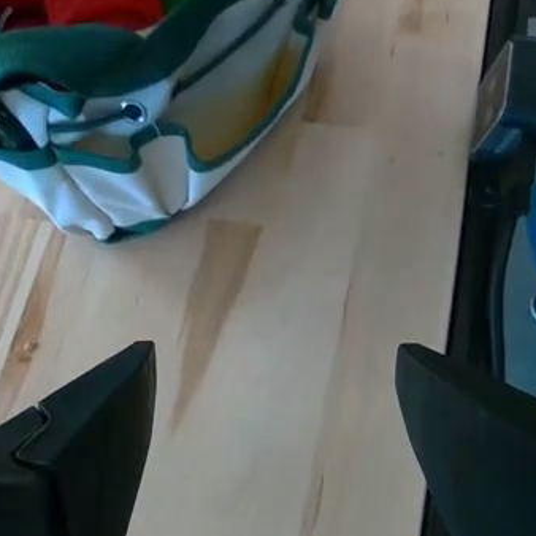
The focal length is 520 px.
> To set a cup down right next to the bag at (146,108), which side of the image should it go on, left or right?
left
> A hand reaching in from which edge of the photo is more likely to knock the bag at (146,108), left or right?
left
